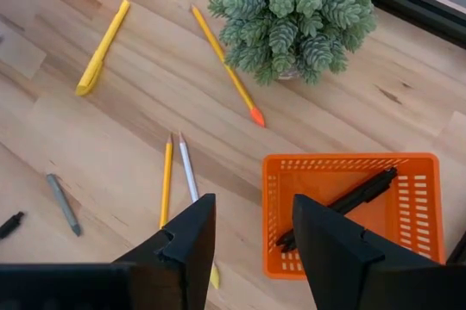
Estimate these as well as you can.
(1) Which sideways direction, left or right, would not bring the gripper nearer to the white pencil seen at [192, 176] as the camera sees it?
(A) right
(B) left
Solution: A
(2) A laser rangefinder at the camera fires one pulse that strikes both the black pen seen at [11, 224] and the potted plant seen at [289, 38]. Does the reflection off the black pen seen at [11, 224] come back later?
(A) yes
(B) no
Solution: A
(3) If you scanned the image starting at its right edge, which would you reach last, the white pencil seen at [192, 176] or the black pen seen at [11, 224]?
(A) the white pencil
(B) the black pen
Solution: B
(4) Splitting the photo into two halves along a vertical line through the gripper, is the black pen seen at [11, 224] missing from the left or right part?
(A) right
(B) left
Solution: A
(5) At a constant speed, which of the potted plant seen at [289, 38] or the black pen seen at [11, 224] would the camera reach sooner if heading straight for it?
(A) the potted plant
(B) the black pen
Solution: A
